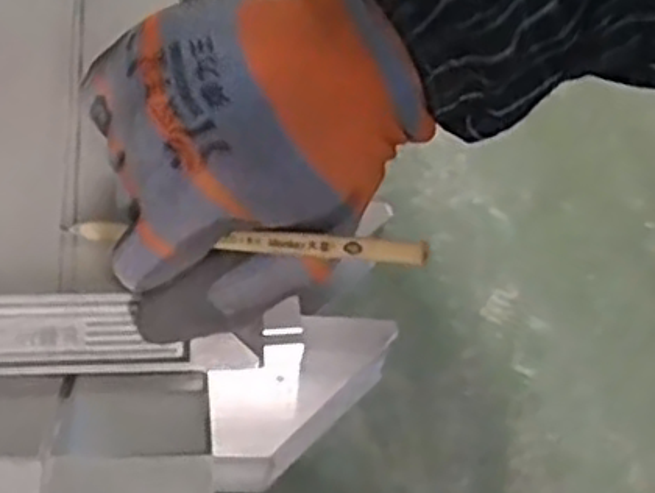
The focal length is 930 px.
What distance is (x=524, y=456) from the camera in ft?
3.39

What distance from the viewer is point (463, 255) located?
45.79 inches

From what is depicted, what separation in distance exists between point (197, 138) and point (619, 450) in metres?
0.88

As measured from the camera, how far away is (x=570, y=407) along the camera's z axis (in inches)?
42.31

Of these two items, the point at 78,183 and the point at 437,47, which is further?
the point at 78,183

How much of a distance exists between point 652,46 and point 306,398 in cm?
20.7

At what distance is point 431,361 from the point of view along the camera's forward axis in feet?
3.57

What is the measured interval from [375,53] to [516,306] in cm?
86.1

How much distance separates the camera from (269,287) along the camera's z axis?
0.32 m

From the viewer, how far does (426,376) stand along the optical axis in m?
1.08

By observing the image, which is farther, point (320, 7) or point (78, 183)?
point (78, 183)

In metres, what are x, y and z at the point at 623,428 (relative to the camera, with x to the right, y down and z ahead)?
(0.333, 0.205, 1.069)

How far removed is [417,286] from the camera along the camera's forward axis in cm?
112.4

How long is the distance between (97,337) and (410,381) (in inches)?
30.30

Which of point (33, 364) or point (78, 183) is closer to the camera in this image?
point (33, 364)

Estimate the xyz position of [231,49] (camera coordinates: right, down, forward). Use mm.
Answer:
(-34, -69, 322)

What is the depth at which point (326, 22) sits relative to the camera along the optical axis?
326mm

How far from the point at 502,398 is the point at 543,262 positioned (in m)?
0.20

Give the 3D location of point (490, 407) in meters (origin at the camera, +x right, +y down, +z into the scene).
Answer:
(0.183, 0.182, 1.060)

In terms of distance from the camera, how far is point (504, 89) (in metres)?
0.32

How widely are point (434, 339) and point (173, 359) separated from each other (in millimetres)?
796
